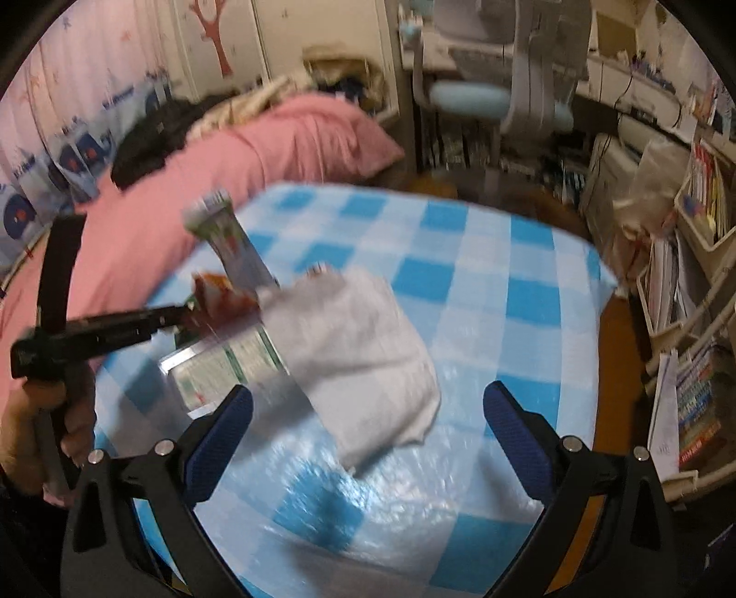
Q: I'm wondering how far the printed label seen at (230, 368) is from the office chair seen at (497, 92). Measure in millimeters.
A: approx. 657 mm
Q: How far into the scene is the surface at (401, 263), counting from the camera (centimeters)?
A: approx. 28.5 cm
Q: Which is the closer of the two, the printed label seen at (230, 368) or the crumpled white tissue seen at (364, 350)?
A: the printed label
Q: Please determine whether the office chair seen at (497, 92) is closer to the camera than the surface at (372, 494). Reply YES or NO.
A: NO
